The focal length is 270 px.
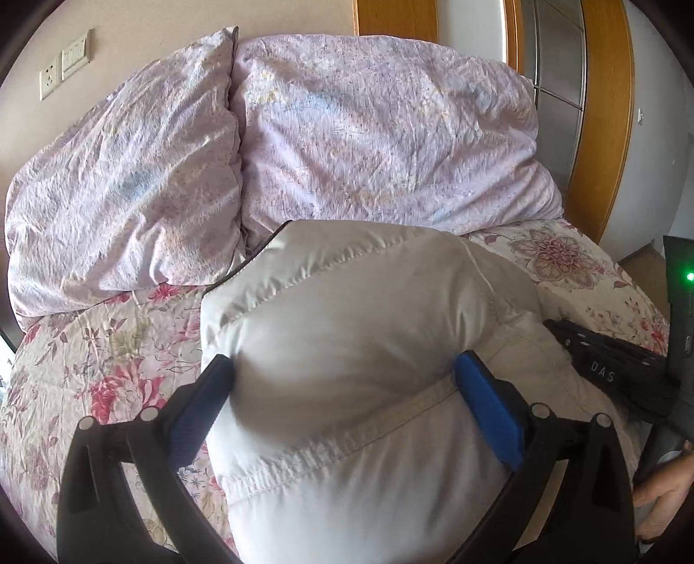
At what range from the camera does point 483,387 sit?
0.08 meters

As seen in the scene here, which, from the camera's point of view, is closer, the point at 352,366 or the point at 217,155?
the point at 352,366

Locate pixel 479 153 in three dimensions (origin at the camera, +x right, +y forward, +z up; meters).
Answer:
(0.194, 0.320, 0.189)

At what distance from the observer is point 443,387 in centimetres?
10.6

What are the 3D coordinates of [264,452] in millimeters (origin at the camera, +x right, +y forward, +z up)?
(-32, 86, -67)

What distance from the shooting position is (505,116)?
0.33m

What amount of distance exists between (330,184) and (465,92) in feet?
0.83

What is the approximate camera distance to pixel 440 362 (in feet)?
0.37

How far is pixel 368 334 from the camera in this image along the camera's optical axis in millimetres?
110

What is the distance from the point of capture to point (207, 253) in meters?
0.29

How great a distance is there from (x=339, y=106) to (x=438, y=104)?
0.14 metres

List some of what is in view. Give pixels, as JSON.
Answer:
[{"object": "flowered bedspread", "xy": [109, 356]}, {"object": "wall socket", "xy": [50, 80]}]

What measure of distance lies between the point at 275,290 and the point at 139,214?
26.9 cm

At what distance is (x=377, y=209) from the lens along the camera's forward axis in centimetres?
32.9

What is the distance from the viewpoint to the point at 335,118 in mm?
278

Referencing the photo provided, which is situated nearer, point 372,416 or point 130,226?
point 372,416

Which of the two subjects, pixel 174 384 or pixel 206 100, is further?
pixel 206 100

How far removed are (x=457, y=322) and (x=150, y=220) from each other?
33.9 cm
